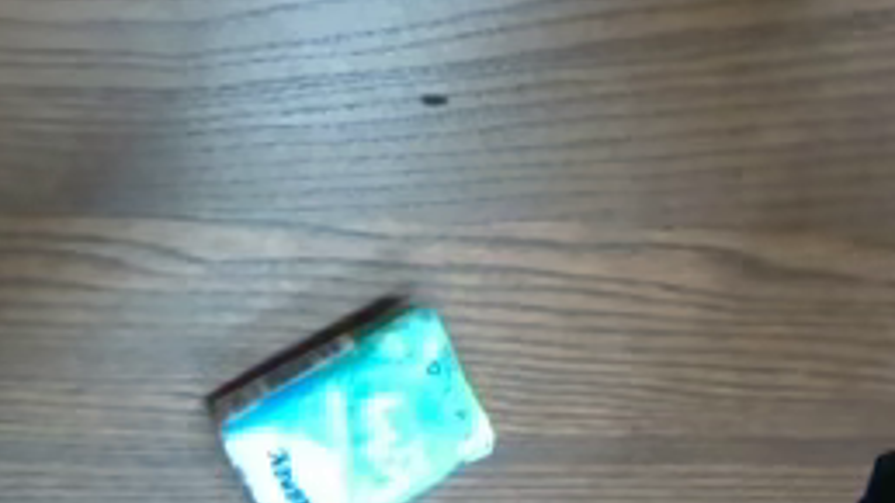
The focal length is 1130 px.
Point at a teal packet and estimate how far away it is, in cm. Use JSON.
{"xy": [355, 424], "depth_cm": 34.1}
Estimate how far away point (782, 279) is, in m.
0.396
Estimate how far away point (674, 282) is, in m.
0.389
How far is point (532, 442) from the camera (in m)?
0.383
